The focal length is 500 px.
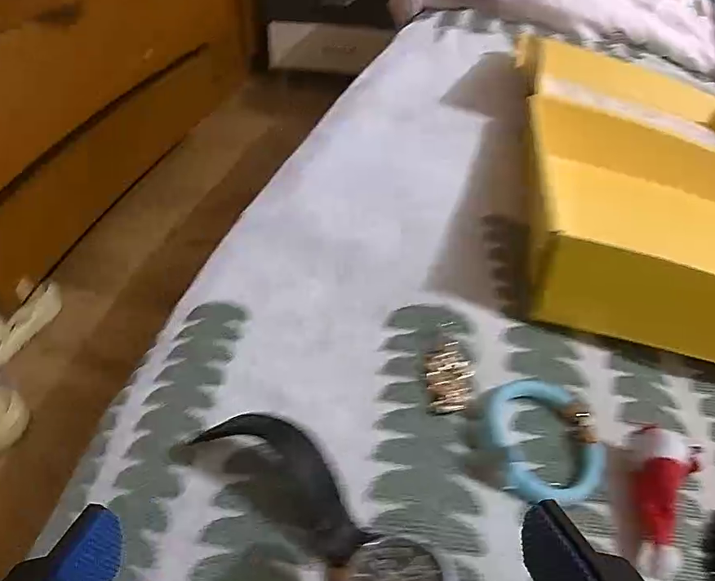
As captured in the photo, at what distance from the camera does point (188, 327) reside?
28.2 cm

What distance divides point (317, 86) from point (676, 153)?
1.460 m

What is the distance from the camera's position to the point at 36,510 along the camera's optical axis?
578 mm

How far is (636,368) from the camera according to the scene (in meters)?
0.252

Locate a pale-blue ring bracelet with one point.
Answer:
(545, 442)

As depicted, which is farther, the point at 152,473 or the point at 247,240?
the point at 247,240

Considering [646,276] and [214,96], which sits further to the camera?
[214,96]

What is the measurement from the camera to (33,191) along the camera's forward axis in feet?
2.342

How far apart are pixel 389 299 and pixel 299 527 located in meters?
0.139

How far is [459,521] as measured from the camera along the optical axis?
0.579 feet

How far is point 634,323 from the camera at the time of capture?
0.793ft

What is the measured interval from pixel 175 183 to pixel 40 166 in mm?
468

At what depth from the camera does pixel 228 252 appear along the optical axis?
1.102ft

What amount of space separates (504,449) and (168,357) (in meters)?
0.183

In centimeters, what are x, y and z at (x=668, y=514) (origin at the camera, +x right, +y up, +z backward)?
(13.3, -8.7, -16.7)

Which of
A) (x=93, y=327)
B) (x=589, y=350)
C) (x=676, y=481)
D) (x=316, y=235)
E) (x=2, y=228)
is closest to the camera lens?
(x=676, y=481)

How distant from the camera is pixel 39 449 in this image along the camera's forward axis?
2.138 feet

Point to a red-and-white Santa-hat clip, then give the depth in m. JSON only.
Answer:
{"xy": [656, 486], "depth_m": 0.178}

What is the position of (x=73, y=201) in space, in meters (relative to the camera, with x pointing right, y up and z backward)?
(-0.523, 0.184, -0.829)

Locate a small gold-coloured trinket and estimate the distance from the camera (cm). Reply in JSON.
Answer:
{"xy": [446, 375], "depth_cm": 23.3}
